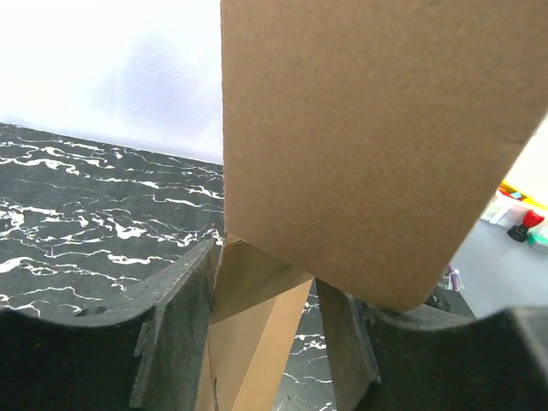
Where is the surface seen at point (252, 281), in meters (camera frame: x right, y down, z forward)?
(-0.006, 0.029, 0.132)

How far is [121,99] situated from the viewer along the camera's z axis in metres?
0.63

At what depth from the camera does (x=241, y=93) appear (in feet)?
0.27

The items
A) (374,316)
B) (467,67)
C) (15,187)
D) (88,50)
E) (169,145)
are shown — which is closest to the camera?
(467,67)

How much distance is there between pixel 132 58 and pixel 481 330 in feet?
2.20

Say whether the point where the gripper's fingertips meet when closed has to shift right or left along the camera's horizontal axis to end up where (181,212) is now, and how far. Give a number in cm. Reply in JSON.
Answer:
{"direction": "left", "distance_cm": 13.8}

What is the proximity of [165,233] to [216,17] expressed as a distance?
376 millimetres

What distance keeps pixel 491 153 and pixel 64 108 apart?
0.73m

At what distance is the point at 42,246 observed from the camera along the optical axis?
1.367 feet

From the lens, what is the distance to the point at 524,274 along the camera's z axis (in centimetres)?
68.5

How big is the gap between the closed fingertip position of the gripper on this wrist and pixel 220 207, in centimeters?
44.0

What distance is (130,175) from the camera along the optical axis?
58.1cm

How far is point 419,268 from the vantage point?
78 mm

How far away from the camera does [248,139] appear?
0.09 meters

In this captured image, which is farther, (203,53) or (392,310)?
(203,53)

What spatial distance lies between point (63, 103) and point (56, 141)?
0.08 metres

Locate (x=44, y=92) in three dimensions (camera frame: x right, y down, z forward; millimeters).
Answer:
(-413, -214, 614)

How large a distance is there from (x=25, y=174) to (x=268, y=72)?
1.881ft

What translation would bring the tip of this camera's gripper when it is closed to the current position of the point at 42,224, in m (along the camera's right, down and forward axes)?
(-0.300, 0.004, 0.295)

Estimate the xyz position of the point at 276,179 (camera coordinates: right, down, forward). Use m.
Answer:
(0.002, -0.007, 0.089)

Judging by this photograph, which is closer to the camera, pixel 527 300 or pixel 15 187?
pixel 15 187

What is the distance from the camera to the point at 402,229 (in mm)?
76

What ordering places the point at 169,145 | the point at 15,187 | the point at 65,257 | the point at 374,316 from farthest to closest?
the point at 169,145 > the point at 15,187 > the point at 65,257 > the point at 374,316

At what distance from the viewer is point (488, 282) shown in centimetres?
62.3

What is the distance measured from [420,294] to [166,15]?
62.8 cm

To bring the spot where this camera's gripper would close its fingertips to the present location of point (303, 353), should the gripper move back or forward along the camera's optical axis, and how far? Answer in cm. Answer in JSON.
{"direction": "forward", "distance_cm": 25.1}
